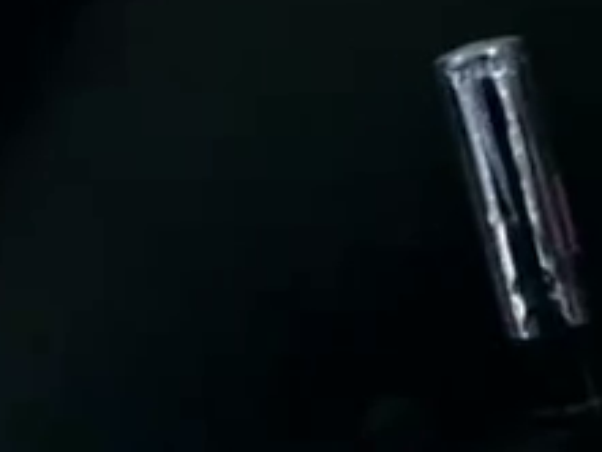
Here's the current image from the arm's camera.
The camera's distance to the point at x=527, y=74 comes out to 9.5 cm.
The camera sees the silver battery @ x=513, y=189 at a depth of 9.5 cm.
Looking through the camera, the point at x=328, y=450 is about 10.6 cm away.
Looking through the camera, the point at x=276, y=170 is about 10.4 cm away.
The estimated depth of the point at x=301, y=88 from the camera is 10.2 cm.
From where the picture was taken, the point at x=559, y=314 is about 9.6 cm away.
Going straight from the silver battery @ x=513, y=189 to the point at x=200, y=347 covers 4.2 cm.
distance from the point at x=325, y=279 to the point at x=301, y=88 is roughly 2.2 cm
